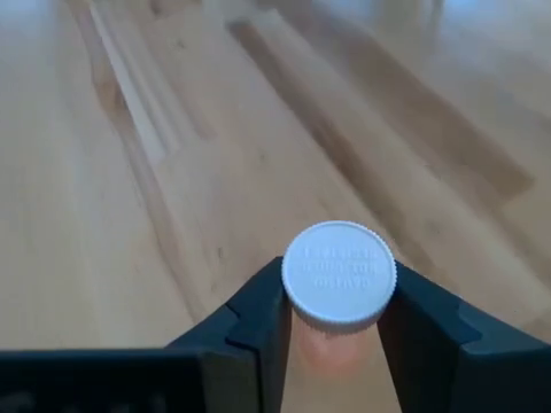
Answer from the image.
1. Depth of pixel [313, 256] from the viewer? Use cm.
9 centimetres
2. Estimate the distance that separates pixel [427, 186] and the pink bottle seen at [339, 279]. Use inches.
5 inches
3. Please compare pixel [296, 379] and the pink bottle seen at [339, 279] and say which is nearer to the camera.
The pink bottle seen at [339, 279]
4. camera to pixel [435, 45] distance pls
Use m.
0.26 metres
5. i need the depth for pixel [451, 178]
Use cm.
19 centimetres
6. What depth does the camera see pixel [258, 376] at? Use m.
0.06 metres
